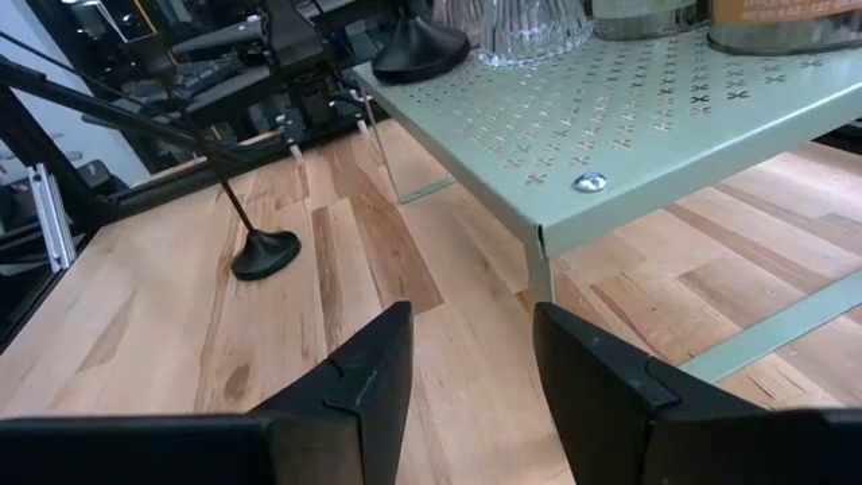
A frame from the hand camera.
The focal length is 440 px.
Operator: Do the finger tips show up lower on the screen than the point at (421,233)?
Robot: Yes.
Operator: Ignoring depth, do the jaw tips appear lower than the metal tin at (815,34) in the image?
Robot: Yes.
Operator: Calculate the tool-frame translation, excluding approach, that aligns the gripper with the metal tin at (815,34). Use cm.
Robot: Just 12.6 cm right and 7.2 cm up.
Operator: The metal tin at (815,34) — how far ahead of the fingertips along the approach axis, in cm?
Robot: About 8.0 cm along the axis.
